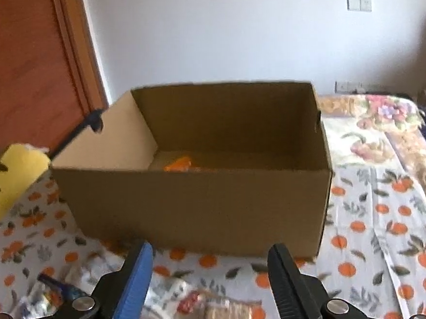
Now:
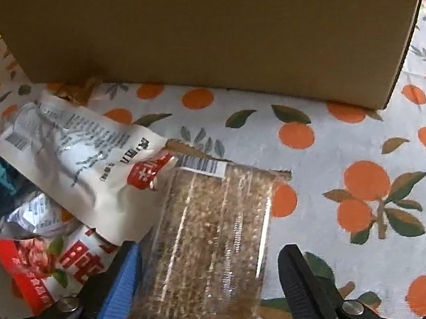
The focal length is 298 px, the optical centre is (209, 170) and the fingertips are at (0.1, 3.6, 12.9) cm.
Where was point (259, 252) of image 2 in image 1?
out of view
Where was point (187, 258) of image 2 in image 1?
out of view
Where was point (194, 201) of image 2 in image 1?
[216, 318]
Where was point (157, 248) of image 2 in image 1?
out of view
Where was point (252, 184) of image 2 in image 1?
[242, 309]
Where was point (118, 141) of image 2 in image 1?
[165, 287]
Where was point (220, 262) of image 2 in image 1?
out of view
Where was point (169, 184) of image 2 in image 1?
[201, 311]
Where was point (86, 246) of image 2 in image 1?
out of view
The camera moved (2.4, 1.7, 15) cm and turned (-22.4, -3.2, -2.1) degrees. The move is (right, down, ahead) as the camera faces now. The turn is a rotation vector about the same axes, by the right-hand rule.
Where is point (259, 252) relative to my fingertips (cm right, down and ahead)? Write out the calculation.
Same point in image 1: out of view, so can't triangulate
Depth by eye ≈ 11.1 cm
Right of the camera ≈ 1.9 cm
Down from the camera ≈ 3.2 cm
From the fingertips = (right, down, depth) - fingertips = (1.9, 3.2, 11.1) - (0.1, 3.6, 12.9) = (1.8, -0.4, -1.8) cm
Between the fingers? yes
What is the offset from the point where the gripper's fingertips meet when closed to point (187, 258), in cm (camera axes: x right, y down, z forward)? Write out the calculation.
Same point in image 1: out of view, so can't triangulate
Depth by eye ≈ 10.9 cm
Right of the camera = (x - centre x) · depth / focal length = (187 - 209) · 10.9 / 298 = -0.8 cm
Down from the camera = (y - centre y) · depth / focal length = (258 - 170) · 10.9 / 298 = 3.2 cm
From the fingertips = (right, down, depth) - fingertips = (-0.8, 3.2, 10.9) - (0.1, 3.6, 12.9) = (-0.9, -0.4, -2.0) cm
Between the fingers? yes
